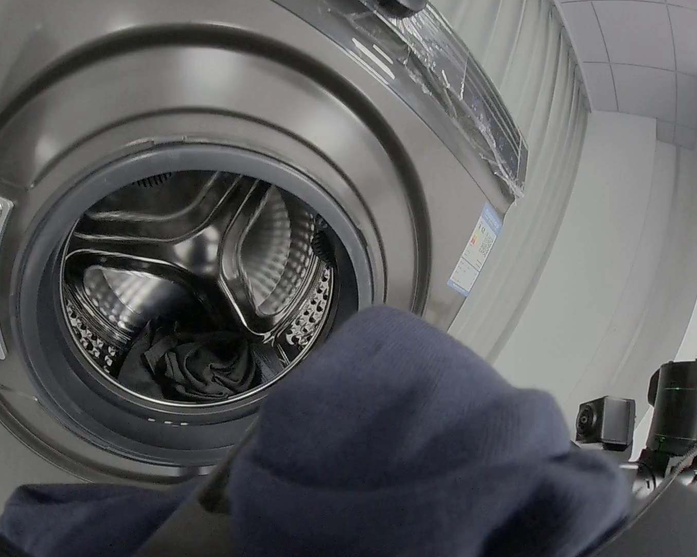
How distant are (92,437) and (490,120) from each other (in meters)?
0.535

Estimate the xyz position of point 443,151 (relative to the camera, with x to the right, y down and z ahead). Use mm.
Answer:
(96, -124, 246)

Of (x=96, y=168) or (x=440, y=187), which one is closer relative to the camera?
(x=96, y=168)

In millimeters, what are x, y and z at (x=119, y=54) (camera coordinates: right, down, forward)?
(-130, -138, 90)

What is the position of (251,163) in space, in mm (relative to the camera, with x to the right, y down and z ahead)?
(-63, -78, 161)

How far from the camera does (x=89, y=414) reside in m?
0.159

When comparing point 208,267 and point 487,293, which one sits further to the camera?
point 487,293

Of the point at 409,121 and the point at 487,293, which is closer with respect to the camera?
the point at 409,121

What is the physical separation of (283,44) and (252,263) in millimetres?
417

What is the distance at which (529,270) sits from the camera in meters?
1.873

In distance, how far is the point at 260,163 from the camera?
0.164m

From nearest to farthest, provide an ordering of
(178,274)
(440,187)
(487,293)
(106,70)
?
(106,70) < (440,187) < (178,274) < (487,293)

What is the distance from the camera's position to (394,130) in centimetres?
20.9

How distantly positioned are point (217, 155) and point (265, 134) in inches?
1.51

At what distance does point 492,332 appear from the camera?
1.905 meters

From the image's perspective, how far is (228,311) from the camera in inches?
19.01

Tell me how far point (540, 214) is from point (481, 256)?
5.910 feet

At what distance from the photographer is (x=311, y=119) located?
0.577ft

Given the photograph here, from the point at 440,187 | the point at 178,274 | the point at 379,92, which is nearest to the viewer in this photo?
the point at 379,92

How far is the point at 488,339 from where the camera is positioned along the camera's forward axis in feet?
6.304

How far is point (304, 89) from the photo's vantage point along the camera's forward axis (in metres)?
0.163

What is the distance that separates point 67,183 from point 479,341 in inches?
83.70

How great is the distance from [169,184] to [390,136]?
35.3cm
